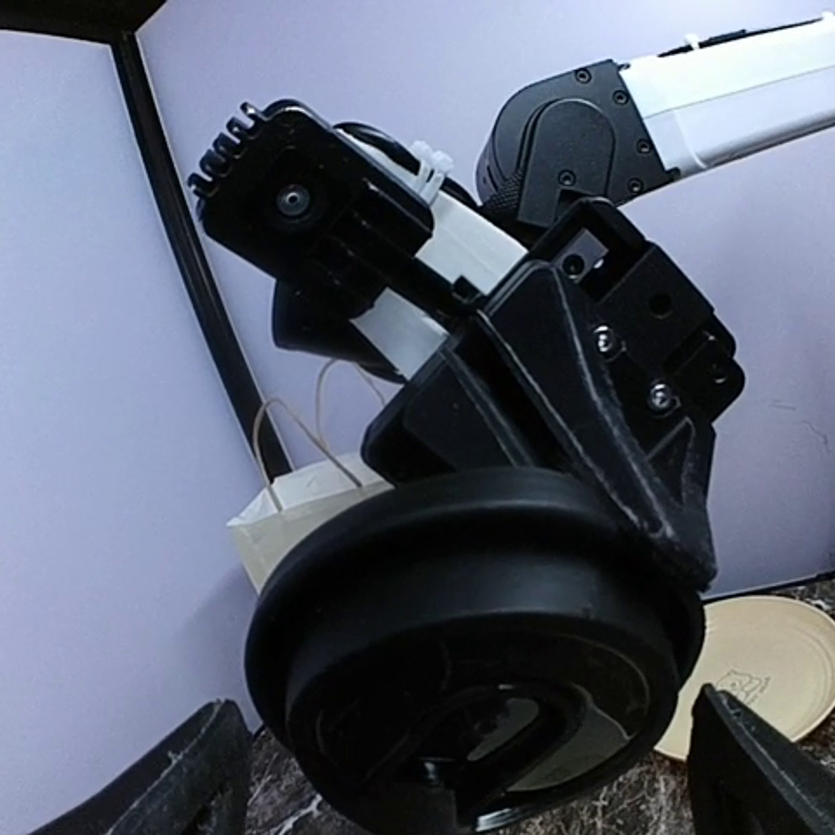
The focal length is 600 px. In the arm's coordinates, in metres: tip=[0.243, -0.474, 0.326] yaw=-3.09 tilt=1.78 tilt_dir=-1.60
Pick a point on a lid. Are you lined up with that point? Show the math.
Lid: pixel (470, 679)
Where the gripper would land if it went straight down: (469, 736)
Offset right in the image ~ 0.007 m
Offset up in the image ~ -0.006 m (measured parallel to the ground, though from here the point appears above the landing spot)
Image right, in the arm's axes = (cos(yaw), sin(yaw)) = (cos(-3.09), sin(-3.09)) = (-0.999, -0.052)
Image up, in the arm's axes = (-sin(yaw), cos(yaw)) = (0.052, -0.999)
Move = offset right * image right + offset up * image up = 0.007 * (-0.999, -0.052) + (-0.006) * (0.052, -0.999) = (-0.007, 0.006) m
Goal = tip + move = (0.243, -0.474) + (-0.007, 0.006) = (0.236, -0.468) m
Length of the move = sqrt((-0.007)**2 + 0.006**2) = 0.009 m
Lined up (within 0.02 m)? 0.009 < 0.02, so yes
